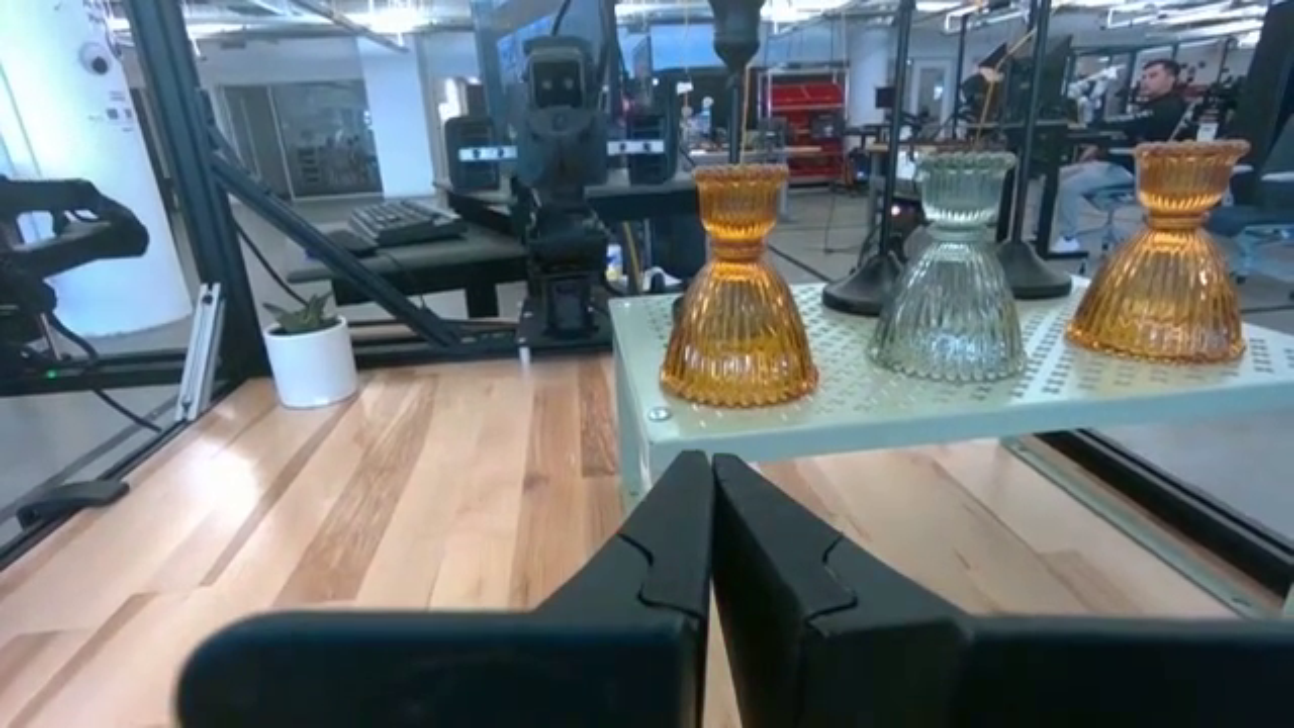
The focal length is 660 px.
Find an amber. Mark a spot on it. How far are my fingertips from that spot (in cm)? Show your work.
Where the fingertips would meet: at (711, 481), depth ≈ 10.9 cm
Amber: at (738, 294), depth ≈ 27.1 cm
Forward = object depth − fingertip depth = 27.1 − 10.9 = 16.2 cm
Right of the fingertips ≈ 2.7 cm
Down from the fingertips ≈ -4.9 cm
Total distance = √(forward² + right² + down²) = √(16.2² + 2.7² + (-4.9)²) = 17.1 cm
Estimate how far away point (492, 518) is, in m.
0.443
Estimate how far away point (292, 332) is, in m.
0.627
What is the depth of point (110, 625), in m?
0.355
